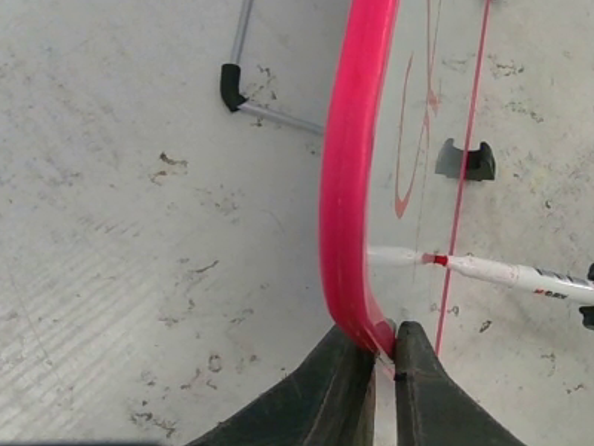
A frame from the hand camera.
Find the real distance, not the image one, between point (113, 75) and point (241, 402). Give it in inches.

~7.1 in

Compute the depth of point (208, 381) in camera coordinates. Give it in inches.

~13.0 in

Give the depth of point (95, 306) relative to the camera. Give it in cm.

~32.3 cm

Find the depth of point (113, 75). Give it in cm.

~35.3 cm

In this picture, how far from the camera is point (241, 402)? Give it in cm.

~33.3 cm

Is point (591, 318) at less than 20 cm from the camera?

No

